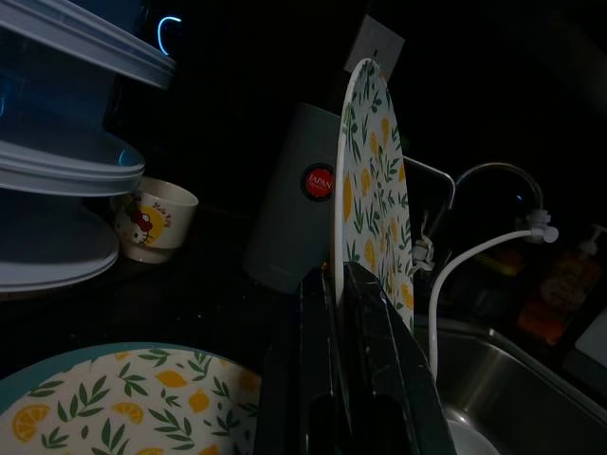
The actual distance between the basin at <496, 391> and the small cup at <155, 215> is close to 72 cm.
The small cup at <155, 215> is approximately 8 cm in width.
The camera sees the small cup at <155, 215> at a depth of 42 cm.
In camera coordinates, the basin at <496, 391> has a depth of 76 cm.
